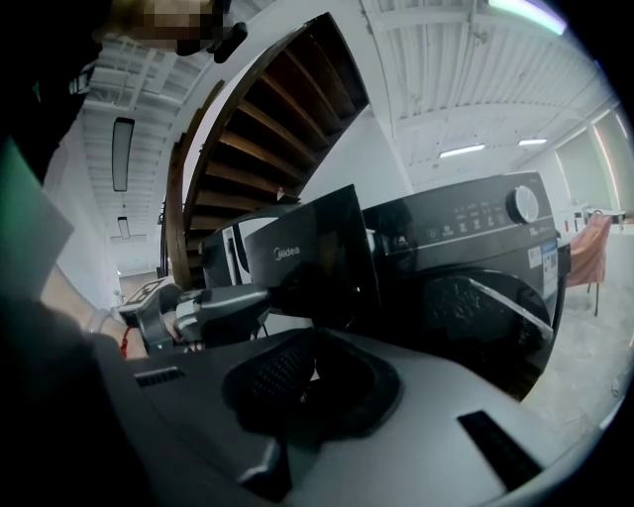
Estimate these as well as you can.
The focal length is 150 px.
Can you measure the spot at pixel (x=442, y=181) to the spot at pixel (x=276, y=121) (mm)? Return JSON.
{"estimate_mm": 4678}

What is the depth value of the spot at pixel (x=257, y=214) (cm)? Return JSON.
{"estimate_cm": 61.5}

